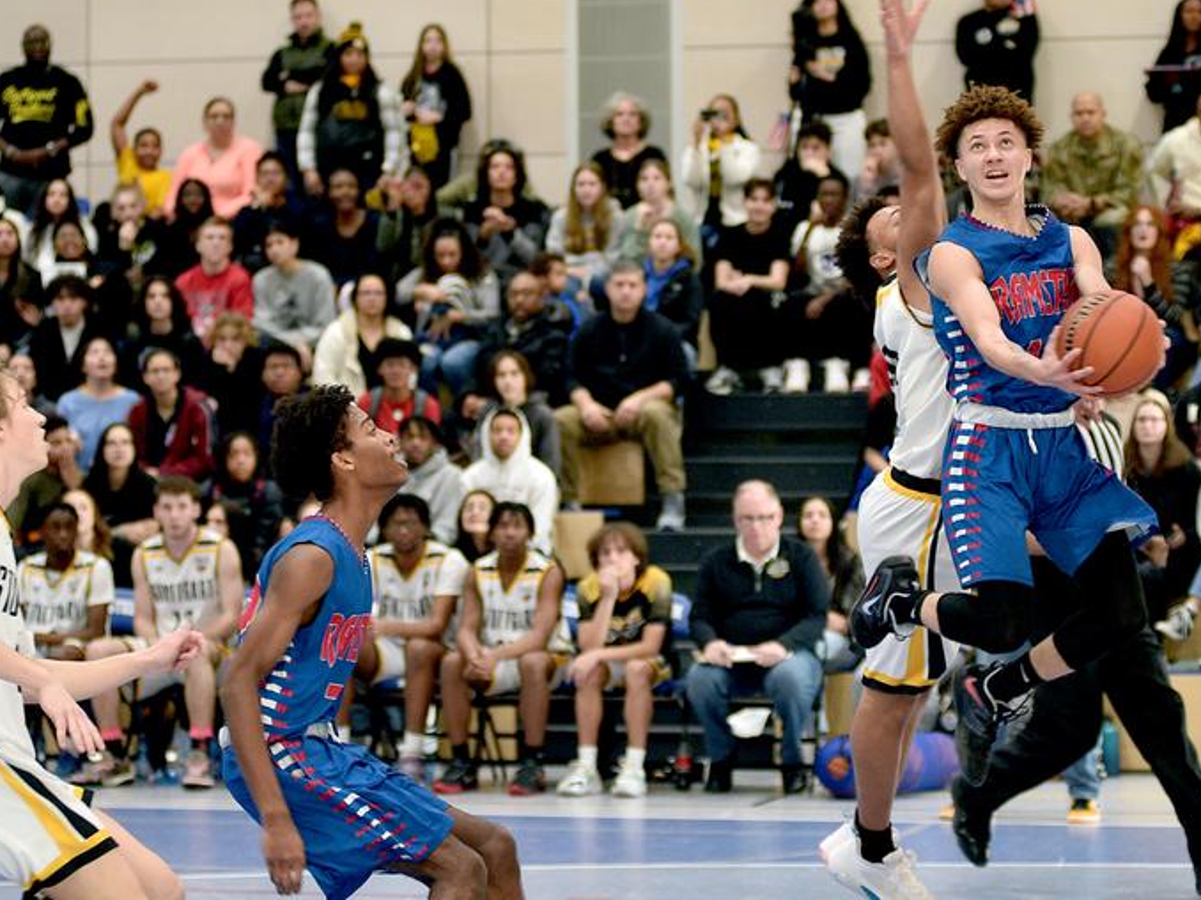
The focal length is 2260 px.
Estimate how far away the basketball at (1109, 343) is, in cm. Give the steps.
Opposite edges: (1052, 342), (1166, 342)
True span ≈ 28.1 cm
Span in the image = 1166 - 1052 = 114 px
Distance = focal length × true span / span in the image = 2260 × 28.1 / 114 = 557.1 cm
